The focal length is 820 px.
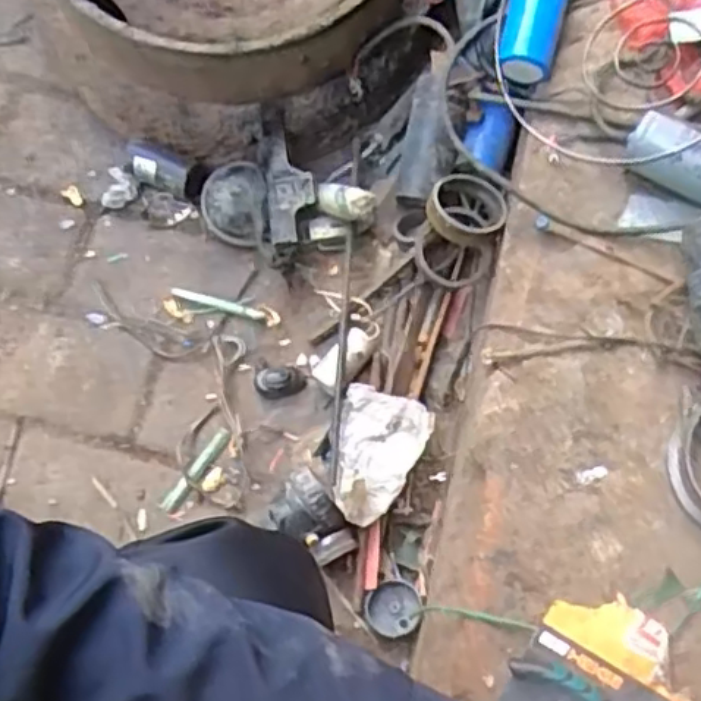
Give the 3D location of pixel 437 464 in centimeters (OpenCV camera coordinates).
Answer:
(9.2, 12.2, 84.4)

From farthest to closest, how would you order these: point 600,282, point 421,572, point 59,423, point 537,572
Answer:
1. point 59,423
2. point 421,572
3. point 600,282
4. point 537,572

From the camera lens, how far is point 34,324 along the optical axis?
0.93m

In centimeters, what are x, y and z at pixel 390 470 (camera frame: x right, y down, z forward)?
(4.0, 12.1, 79.4)

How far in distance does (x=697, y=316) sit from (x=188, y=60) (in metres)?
0.56

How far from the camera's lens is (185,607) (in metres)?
0.33

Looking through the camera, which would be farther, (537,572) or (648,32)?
(648,32)

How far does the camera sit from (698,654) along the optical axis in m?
0.61

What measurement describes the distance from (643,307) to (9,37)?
850mm

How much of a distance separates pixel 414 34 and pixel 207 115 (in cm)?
24.1

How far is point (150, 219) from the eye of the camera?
0.98 meters

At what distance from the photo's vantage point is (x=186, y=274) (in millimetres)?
937

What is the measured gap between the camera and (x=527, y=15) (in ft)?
2.62

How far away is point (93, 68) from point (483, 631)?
0.75m

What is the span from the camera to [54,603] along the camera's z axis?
0.30 meters

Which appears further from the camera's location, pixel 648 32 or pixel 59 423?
pixel 59 423

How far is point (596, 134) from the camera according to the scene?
78.2cm

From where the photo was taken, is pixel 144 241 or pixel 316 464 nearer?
pixel 316 464

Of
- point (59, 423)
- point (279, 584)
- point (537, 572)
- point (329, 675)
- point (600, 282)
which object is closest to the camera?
point (329, 675)

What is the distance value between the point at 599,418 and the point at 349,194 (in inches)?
14.02

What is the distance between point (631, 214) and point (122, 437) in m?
0.56

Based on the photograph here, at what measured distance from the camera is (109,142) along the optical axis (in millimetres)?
1019

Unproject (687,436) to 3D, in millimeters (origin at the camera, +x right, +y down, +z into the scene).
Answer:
(274, 72, 652)
